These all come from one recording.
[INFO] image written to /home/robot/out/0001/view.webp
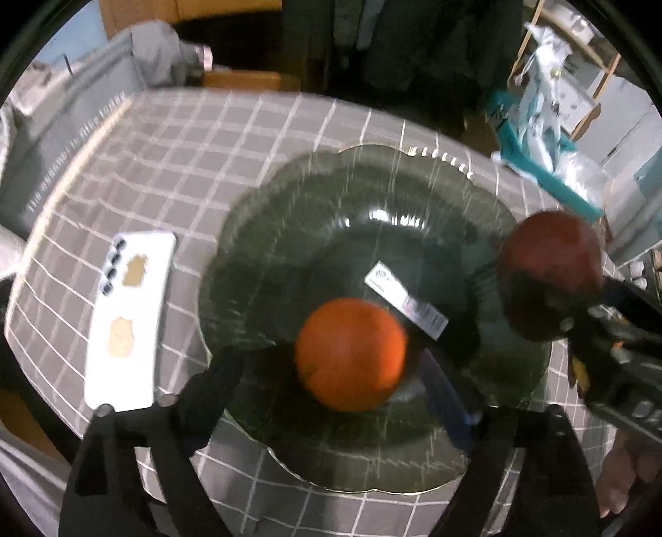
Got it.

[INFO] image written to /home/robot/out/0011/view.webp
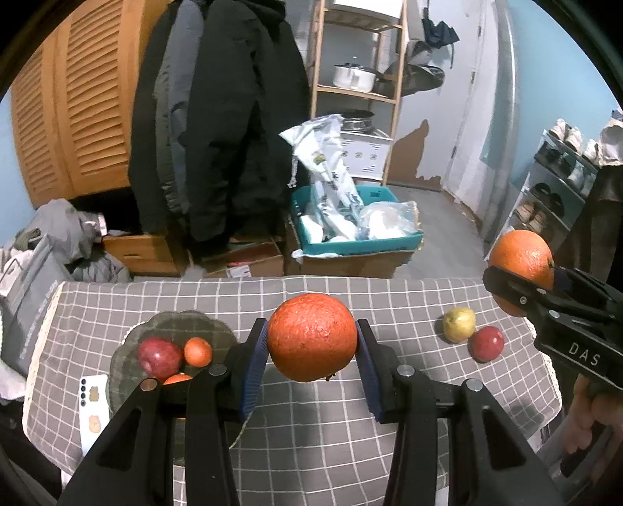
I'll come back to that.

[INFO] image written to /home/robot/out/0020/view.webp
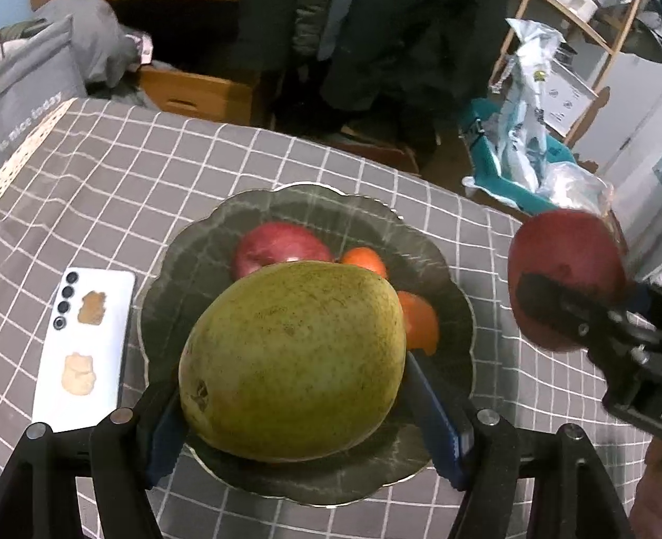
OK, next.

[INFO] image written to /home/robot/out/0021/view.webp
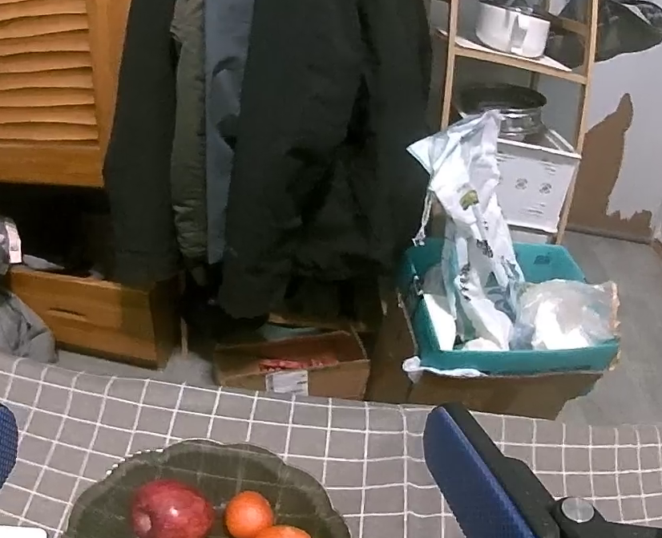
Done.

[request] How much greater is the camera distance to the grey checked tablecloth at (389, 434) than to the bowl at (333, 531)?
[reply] roughly 11.9 centimeters
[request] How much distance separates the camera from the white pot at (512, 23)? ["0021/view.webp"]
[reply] roughly 78.3 centimeters
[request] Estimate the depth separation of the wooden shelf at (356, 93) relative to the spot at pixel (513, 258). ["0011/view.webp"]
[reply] roughly 51.1 centimeters
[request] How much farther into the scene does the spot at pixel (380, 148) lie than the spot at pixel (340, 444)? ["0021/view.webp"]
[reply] roughly 20.5 centimeters
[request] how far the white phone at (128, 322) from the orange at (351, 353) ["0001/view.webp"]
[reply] roughly 16.9 centimeters
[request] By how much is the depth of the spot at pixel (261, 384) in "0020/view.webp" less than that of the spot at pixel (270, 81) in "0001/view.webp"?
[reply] 44.2 centimeters
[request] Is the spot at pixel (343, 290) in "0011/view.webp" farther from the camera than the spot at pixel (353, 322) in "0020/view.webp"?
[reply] yes
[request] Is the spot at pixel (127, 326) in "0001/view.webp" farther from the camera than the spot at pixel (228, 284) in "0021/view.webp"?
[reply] no
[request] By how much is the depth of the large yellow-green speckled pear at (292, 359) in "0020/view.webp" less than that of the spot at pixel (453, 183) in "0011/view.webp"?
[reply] 157.5 centimeters
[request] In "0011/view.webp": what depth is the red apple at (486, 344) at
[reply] roughly 33.3 centimeters
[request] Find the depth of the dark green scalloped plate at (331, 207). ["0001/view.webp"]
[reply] roughly 19.3 centimeters
